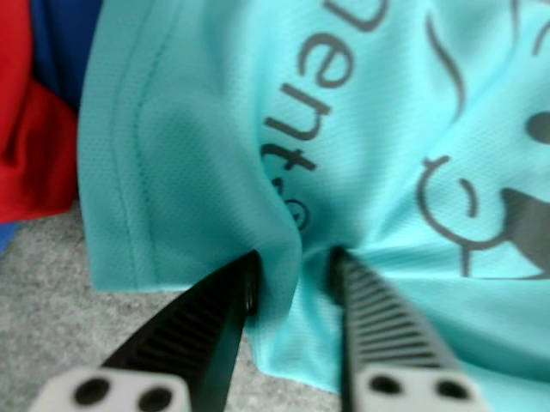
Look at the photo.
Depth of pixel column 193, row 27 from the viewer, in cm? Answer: Roughly 10.3 centimeters.
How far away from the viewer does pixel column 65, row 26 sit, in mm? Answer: Roughly 108 millimeters.
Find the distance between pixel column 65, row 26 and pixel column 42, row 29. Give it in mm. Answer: Roughly 7 millimeters.
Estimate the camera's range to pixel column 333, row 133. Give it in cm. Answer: Roughly 11.0 centimeters.
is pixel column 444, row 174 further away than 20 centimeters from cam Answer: Nope.
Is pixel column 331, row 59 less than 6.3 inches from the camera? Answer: Yep.
